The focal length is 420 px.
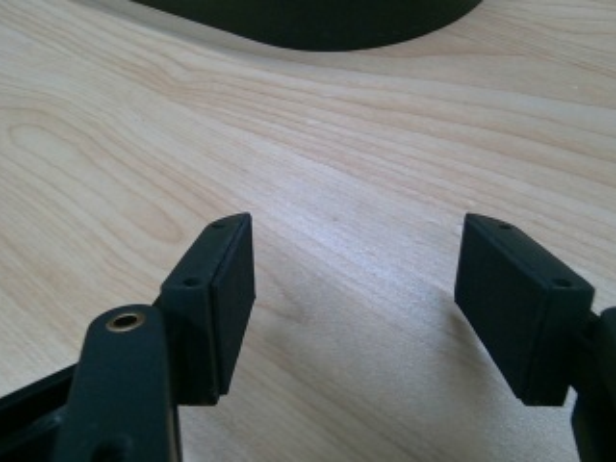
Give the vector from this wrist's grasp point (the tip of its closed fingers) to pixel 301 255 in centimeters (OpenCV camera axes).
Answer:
(-1.5, 0.1, 1.3)

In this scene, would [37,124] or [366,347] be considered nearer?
[366,347]

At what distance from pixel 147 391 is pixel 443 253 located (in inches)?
3.53

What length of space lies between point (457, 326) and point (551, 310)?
4.2cm

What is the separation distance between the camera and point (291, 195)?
0.14 metres

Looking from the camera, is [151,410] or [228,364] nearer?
[151,410]

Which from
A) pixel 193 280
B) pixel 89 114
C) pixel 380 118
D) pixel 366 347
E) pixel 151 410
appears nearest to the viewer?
pixel 151 410

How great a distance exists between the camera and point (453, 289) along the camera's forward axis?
4.42 inches

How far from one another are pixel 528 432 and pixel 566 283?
0.145 ft

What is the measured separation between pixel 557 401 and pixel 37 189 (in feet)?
0.56

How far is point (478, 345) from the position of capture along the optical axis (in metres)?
0.10

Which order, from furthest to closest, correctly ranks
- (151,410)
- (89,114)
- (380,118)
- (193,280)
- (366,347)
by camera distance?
(89,114) > (380,118) > (366,347) > (193,280) > (151,410)

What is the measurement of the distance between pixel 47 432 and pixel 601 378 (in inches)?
3.22

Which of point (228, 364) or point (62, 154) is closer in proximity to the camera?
point (228, 364)

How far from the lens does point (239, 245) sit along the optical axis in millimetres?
87

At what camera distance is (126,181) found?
151 millimetres

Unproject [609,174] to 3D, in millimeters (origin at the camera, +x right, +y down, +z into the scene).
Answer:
(93, -18, 125)

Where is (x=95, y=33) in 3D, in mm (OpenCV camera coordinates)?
(-104, -97, 208)

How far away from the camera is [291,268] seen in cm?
12.3

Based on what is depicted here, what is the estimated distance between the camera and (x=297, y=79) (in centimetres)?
16.9

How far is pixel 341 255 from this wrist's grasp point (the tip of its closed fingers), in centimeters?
1.1

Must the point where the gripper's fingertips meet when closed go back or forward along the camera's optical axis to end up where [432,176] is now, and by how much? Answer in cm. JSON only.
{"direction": "forward", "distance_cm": 2.2}

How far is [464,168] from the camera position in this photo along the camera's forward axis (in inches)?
5.27

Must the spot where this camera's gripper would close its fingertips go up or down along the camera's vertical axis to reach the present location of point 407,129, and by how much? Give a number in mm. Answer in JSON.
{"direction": "up", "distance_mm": 42}

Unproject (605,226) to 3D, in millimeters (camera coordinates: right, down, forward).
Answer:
(85, -1, 116)

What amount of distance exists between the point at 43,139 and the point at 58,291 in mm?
74

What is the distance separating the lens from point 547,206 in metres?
0.12
